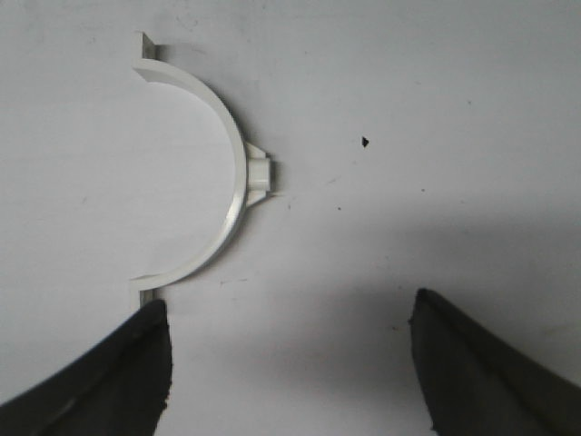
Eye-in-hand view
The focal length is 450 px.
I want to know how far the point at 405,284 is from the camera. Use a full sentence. The camera is separated from the point at 405,284 by 24.7 centimeters.
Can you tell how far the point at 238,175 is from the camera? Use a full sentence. The range from the camera to the point at 238,175 is 23.6 centimeters.
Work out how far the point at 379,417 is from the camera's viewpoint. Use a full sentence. In camera coordinates, the point at 379,417 has a depth of 24.2 centimeters.
